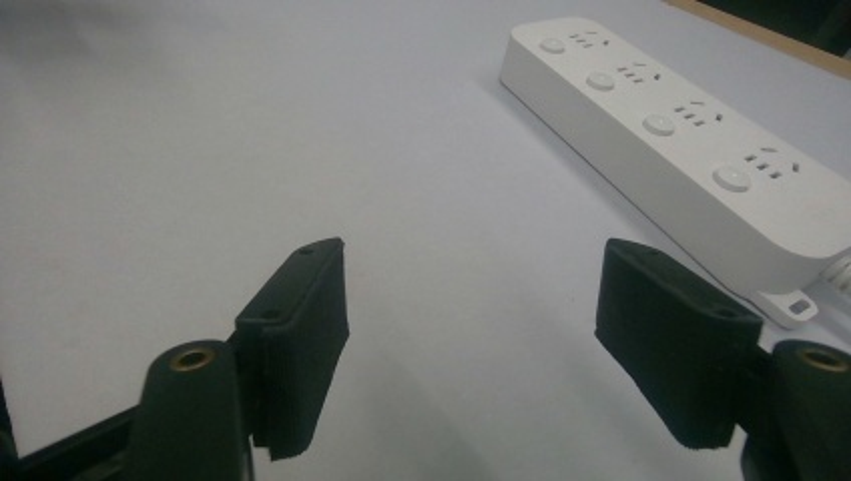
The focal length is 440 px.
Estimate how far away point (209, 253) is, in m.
0.180
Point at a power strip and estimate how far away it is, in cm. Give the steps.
Position in the image: (681, 141)
Opposite edges: (504, 58), (832, 264)
Size in pixels = √((832 - 504)² + (264 - 58)²) = 387 px
Physical size ≈ 19.0 cm
Depth = focal length · physical size / size in pixels = 440 · 19.0 / 387 = 21.6 cm
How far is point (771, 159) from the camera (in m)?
0.197
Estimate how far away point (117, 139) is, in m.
0.221
